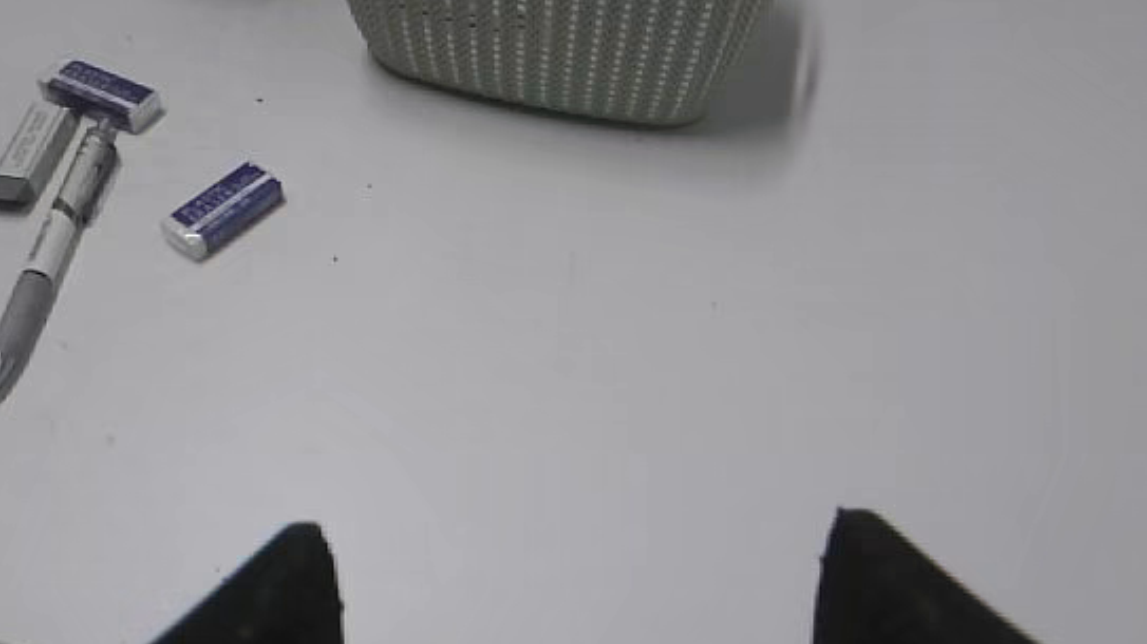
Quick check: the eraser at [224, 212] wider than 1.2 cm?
yes
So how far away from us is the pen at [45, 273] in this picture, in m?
That's 0.405 m.
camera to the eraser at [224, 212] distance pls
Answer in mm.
The eraser at [224, 212] sits about 428 mm away.
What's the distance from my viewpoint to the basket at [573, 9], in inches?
I'd estimate 17.2 in.
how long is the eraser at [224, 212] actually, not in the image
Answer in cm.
Approximately 5.0 cm.
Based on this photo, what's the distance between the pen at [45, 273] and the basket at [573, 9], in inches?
The distance is about 9.3 in.
